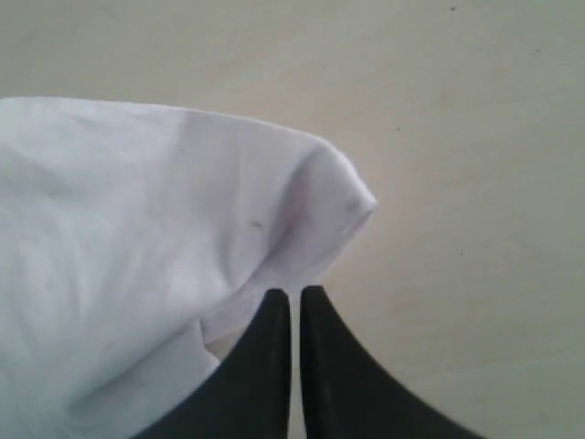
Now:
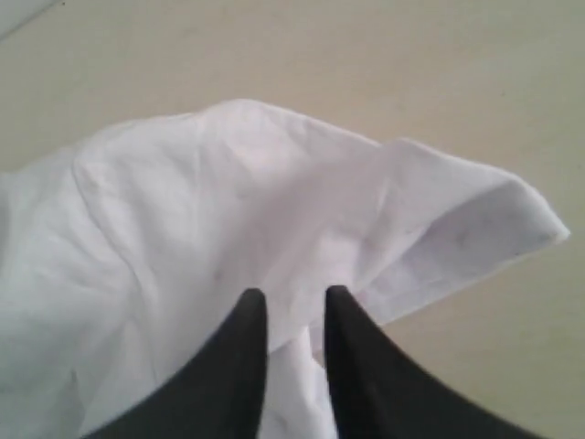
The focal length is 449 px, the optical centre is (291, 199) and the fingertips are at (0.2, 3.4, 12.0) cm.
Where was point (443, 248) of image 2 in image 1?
[299, 234]
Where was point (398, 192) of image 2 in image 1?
[237, 171]
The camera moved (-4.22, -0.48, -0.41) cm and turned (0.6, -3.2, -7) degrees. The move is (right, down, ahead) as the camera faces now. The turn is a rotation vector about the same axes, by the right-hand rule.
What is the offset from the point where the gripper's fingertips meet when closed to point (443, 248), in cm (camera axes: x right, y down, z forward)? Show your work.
In image 1: (299, 234)
Lens distortion: small
Without the rotation = (299, 234) rotated by (-0.6, 3.2, 7) degrees = (319, 241)
Disparity in x = 319 - 443 = -124 px
Pixels from centre = 319 - 291 = 28 px
Depth = (focal length · move right - pixels from centre · move ahead) / disparity = (449 · (-4.22) - 28 · (-0.41)) / (-124) = (-1894.78 - (-11.48)) / (-124) = -1883.3 / (-124) = 15.2 cm
Right of the camera = (x - centre x) · depth / focal length = (443 - 291) · 15.2 / 449 = 5.1 cm
Down from the camera = (y - centre y) · depth / focal length = (248 - 199) · 15.2 / 449 = 1.7 cm
From the fingertips = (right, down, depth) - fingertips = (5.1, 1.7, 15.2) - (0.2, 3.4, 12.0) = (4.9, -1.7, 3.2) cm
Would the fingertips close on that exact spot? no
